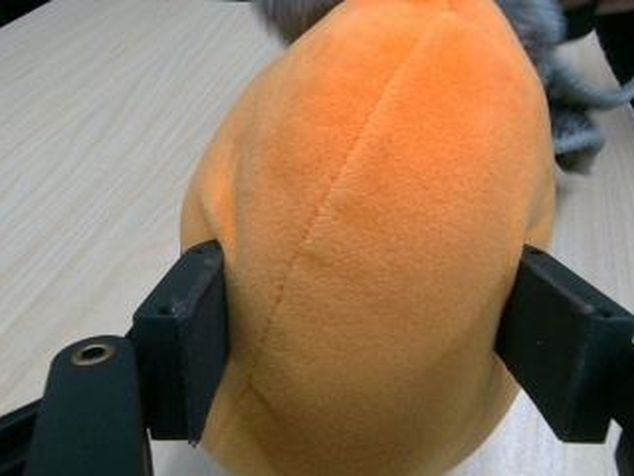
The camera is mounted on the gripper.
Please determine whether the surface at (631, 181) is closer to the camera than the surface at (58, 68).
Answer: yes
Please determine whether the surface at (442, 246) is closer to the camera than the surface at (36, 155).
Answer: yes
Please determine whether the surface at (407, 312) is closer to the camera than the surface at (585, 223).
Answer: yes
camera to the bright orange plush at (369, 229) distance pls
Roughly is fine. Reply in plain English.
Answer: From the viewpoint of this photo, the bright orange plush at (369, 229) is 7cm away.
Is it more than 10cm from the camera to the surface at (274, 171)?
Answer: no
